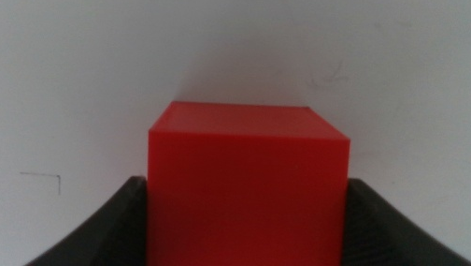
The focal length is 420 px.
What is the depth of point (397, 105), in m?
0.163
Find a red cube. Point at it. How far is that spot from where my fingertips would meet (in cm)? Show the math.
Where the fingertips would meet: at (241, 210), depth ≈ 11.9 cm
Red cube: at (249, 161), depth ≈ 10.9 cm
Ahead = object depth − fingertip depth = 10.9 − 11.9 = -1.0 cm
Right of the fingertips ≈ 0.1 cm
Down from the fingertips ≈ -1.5 cm
Total distance = √(ahead² + right² + down²) = √((-1.0)² + 0.1² + (-1.5)²) = 1.8 cm
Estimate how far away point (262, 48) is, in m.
0.160
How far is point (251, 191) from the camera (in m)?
0.109
